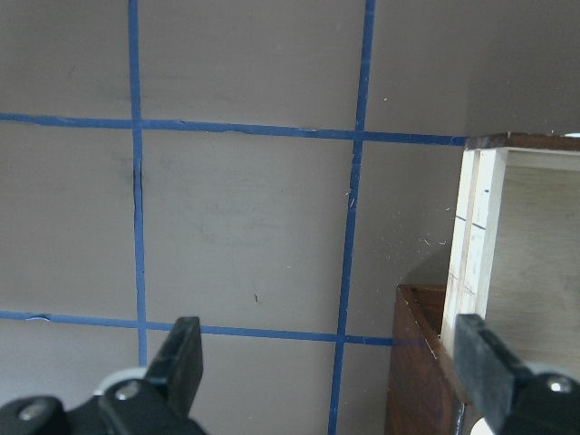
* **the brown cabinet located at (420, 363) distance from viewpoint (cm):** 37.4
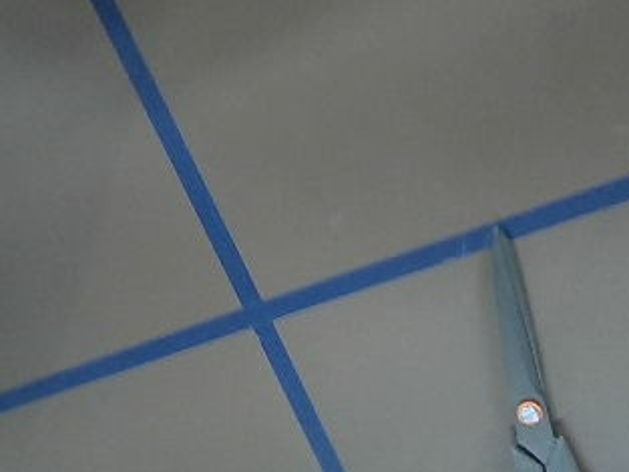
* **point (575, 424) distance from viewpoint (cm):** 38.6
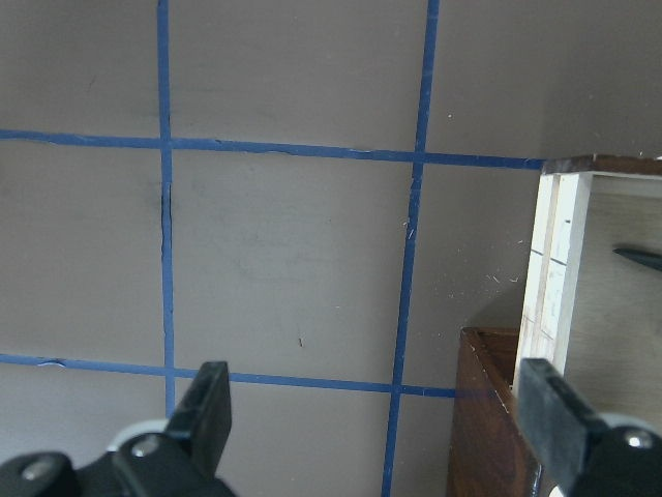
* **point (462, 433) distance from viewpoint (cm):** 45.9
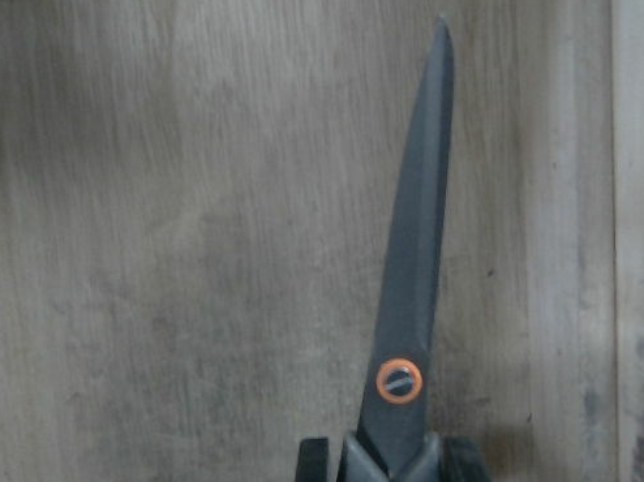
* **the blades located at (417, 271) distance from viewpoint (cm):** 13.8
